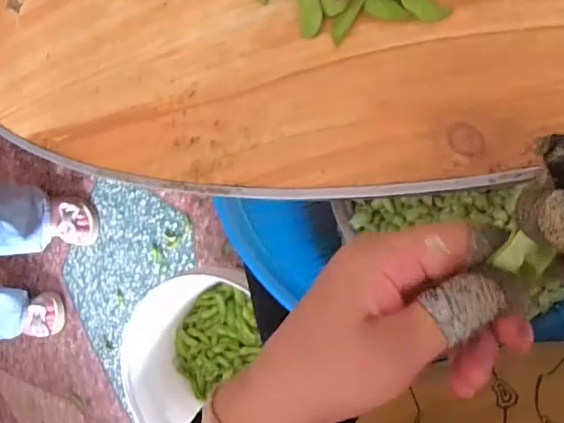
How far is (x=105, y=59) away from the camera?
0.334 m

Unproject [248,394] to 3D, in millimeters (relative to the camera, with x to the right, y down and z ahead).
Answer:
(-17, 78, 223)

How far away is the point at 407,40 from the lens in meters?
0.265

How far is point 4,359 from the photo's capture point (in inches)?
54.57

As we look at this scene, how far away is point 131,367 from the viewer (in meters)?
0.779

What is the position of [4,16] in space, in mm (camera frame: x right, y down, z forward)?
(-237, -161, 380)

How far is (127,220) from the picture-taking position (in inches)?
48.21

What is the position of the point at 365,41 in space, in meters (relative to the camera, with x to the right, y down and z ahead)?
(0.041, -0.091, 0.274)

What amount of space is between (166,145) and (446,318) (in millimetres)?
194

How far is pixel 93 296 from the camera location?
4.153 feet

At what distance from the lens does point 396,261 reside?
0.677ft

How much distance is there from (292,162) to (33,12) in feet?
0.839

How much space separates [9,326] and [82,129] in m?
1.101

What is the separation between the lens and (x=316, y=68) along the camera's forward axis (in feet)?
0.924

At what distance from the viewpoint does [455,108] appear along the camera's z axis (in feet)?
0.838
